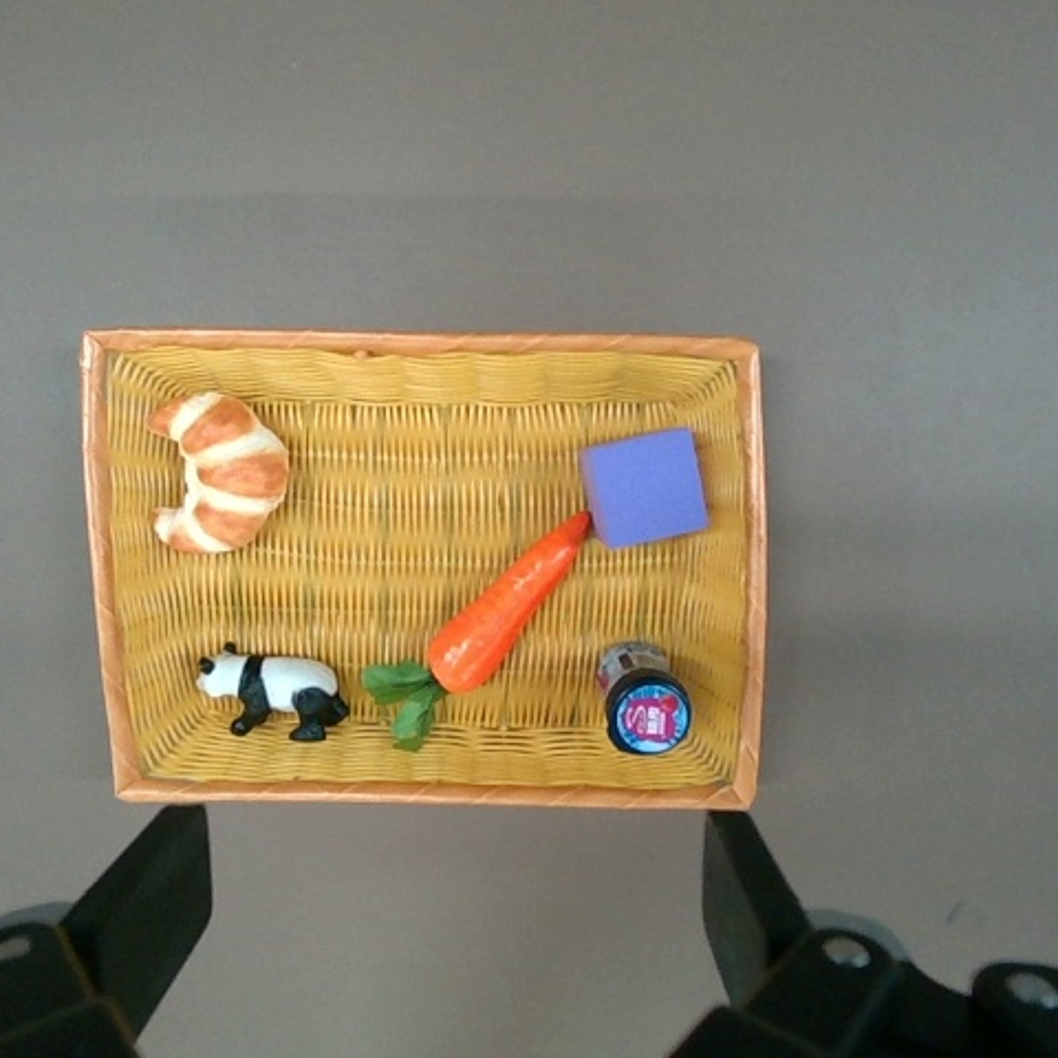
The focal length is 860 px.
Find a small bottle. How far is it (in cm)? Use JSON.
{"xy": [646, 704], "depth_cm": 48.5}
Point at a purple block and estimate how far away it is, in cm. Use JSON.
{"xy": [642, 479], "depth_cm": 49.7}
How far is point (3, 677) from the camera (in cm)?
57.6
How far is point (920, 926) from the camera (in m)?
0.601
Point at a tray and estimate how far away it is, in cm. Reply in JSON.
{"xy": [430, 441], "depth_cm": 55.7}
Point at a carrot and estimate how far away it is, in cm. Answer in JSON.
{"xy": [470, 649], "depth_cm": 52.8}
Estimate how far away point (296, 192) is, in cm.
54.3
